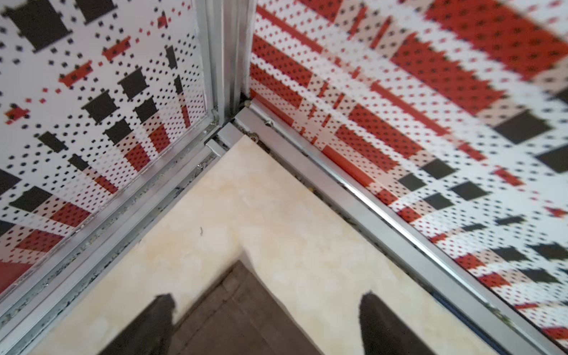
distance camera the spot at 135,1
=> 5.8 in
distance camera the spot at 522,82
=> 5.8 in
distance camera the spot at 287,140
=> 12.1 in
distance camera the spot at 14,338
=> 7.1 in
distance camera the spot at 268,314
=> 8.4 in
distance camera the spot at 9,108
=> 4.9 in
